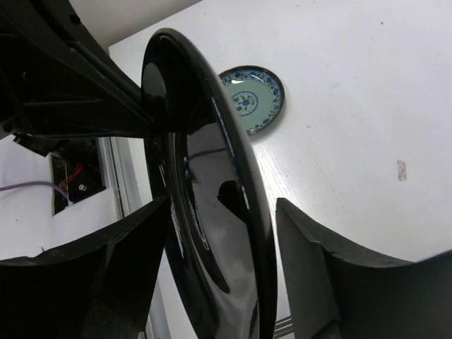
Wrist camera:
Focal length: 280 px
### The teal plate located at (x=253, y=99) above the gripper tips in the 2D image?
Yes.

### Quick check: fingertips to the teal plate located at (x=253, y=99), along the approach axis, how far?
Approx. 0.325 meters.

